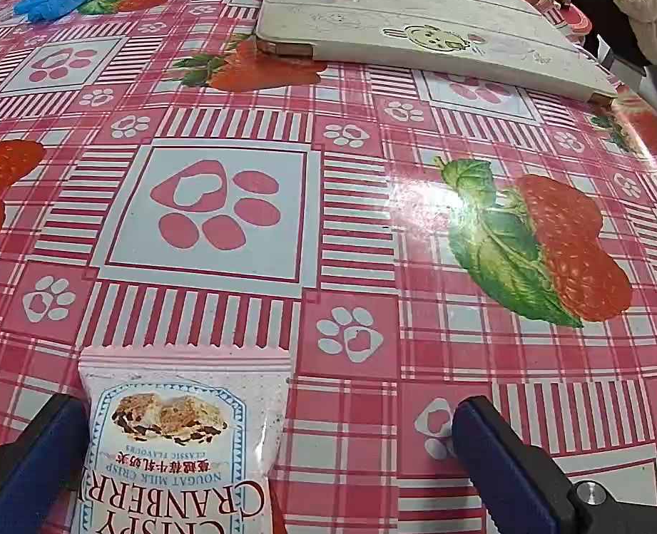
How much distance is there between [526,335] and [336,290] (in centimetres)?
6.6

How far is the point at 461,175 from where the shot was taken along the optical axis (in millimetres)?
179

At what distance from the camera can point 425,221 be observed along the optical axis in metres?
0.160

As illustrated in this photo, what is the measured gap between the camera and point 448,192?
0.562 ft

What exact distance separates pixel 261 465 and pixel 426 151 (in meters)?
0.147

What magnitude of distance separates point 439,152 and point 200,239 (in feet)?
0.361

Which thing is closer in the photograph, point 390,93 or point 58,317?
point 58,317

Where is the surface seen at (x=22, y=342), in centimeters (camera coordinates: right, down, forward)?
(-9.5, 2.4, 11.2)

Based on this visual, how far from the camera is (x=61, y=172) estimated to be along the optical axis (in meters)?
0.157

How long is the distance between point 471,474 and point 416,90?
0.626ft

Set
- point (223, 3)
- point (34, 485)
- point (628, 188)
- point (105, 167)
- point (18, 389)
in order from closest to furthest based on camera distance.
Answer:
point (34, 485)
point (18, 389)
point (105, 167)
point (628, 188)
point (223, 3)

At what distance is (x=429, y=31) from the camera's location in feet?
0.819

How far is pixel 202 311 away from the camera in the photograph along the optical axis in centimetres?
12.8

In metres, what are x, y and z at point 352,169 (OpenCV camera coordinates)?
(0.010, -0.039, 0.172)

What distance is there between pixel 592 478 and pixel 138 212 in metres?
0.178

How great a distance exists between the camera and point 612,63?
57.90 inches

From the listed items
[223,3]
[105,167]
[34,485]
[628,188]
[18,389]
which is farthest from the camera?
[223,3]

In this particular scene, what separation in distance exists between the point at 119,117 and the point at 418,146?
13.9 cm

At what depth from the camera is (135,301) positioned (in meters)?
0.127

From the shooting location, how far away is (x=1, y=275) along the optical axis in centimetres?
12.5

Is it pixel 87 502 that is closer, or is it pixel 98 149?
pixel 87 502

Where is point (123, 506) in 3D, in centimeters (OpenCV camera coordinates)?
(-4.2, 5.1, 7.5)

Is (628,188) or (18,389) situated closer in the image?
(18,389)
